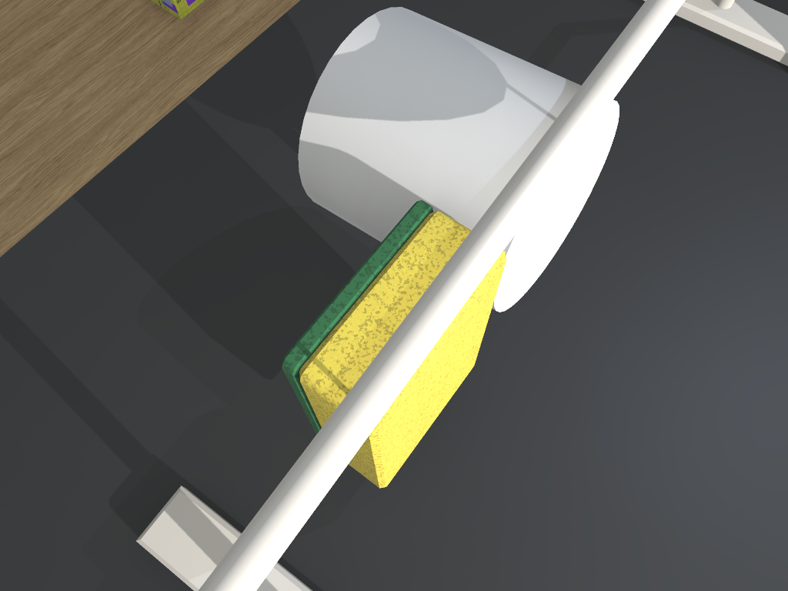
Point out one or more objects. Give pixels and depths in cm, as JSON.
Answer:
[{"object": "mug", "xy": [442, 136], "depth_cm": 22.4}]

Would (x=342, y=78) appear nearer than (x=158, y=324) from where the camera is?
Yes

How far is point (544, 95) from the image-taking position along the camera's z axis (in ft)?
0.734

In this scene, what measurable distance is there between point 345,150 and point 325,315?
7.2 cm

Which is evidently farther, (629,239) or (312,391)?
(629,239)

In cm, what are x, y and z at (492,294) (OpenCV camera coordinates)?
(3.4, 0.0, 23.0)

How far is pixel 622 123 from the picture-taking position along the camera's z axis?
1.338 feet

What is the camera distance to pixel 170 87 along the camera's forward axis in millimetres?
1504

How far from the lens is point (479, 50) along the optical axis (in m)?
0.240

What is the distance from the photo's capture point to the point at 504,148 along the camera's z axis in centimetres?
21.7

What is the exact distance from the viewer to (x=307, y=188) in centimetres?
26.9

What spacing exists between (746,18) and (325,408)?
0.392m

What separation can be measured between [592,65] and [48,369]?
36.9cm

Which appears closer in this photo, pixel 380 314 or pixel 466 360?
pixel 380 314

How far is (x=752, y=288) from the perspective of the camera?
361 millimetres

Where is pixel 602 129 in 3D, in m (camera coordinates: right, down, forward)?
(0.076, -0.061, 0.244)

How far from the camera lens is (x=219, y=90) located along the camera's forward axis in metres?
0.424

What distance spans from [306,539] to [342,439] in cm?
17.6
